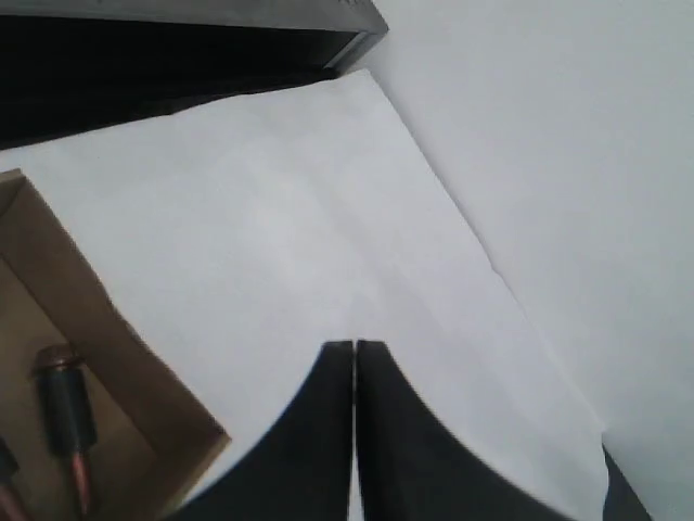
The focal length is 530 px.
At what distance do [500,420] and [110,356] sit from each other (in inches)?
17.01

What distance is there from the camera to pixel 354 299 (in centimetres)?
46.6

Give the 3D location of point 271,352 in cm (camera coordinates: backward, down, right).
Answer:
(-36.4, 7.8, -5.2)

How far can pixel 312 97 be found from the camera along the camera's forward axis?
59.2 cm

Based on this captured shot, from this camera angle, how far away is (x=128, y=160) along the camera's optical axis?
35.1 centimetres

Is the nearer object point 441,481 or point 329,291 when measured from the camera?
point 441,481

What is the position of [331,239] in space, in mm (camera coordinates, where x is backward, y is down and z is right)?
(-484, 2, -15)

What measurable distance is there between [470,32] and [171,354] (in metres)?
0.535

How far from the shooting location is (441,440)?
7.7 cm

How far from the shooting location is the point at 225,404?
31.7 cm

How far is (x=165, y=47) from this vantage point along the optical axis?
393 mm

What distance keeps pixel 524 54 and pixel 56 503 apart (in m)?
0.623

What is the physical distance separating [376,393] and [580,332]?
71.3cm

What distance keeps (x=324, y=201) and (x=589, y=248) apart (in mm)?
374

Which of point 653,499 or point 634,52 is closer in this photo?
point 634,52

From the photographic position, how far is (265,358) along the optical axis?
1.171 ft

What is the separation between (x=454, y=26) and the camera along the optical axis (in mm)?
664

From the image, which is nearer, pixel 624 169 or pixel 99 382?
pixel 99 382

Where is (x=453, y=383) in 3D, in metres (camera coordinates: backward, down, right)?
(-0.525, 0.143, 0.104)

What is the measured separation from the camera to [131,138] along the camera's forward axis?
1.190ft

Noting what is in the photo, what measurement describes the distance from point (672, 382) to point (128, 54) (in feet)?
2.367

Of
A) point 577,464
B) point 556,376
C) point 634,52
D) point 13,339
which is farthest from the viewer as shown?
point 556,376

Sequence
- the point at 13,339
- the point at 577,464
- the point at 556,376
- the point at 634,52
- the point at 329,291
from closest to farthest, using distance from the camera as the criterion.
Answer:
1. the point at 13,339
2. the point at 329,291
3. the point at 634,52
4. the point at 577,464
5. the point at 556,376
